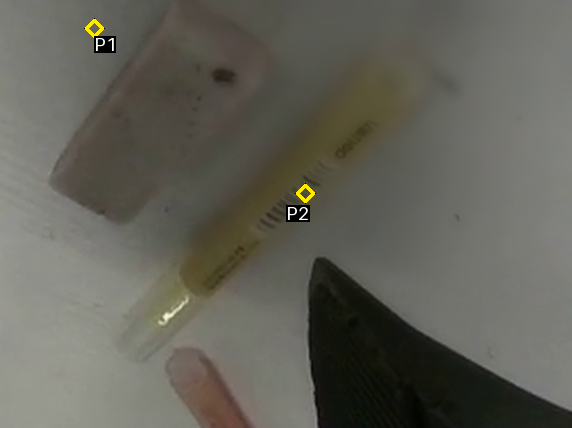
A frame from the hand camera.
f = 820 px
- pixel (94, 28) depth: 15.5 centimeters
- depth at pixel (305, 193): 16.7 centimeters
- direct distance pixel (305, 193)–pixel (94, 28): 5.3 centimeters
